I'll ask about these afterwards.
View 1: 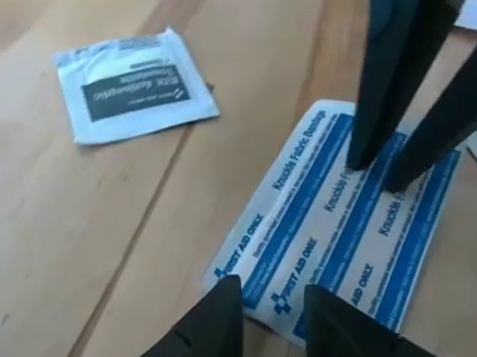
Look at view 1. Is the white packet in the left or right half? Left
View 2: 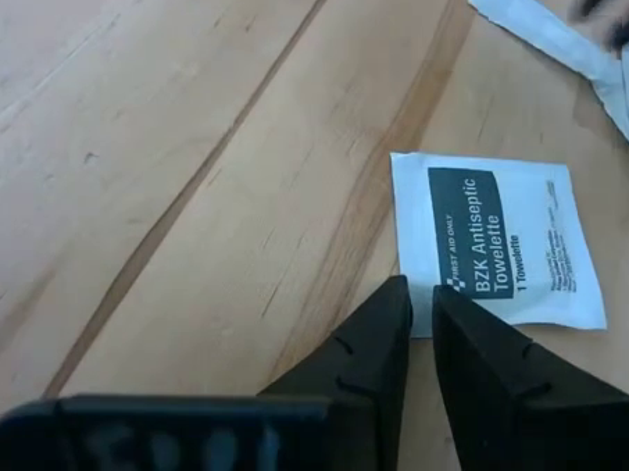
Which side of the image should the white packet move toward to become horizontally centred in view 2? Left
